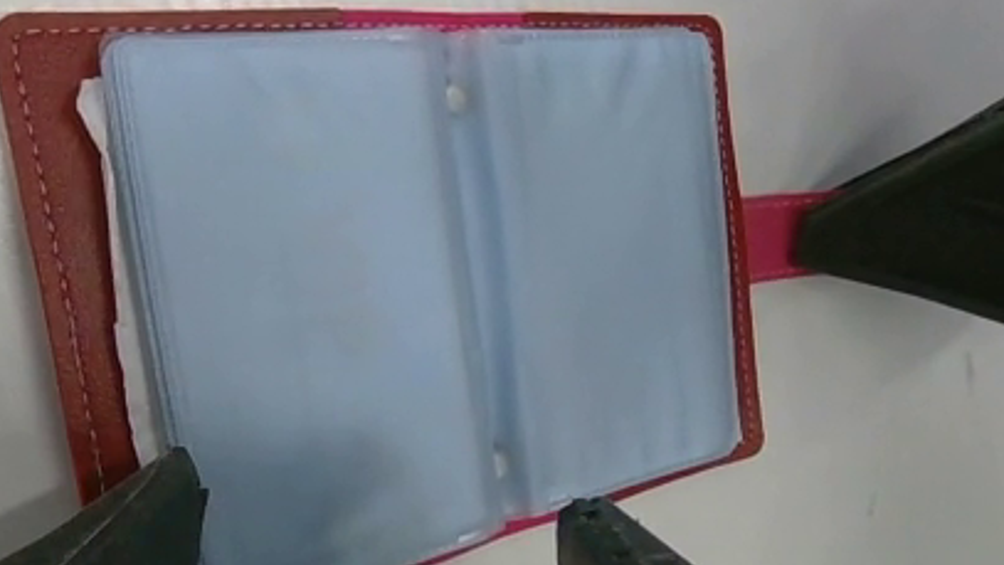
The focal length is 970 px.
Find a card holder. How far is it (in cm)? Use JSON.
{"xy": [430, 252], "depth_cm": 17.7}
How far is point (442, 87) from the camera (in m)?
0.178
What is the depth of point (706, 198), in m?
0.215
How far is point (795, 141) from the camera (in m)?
0.243
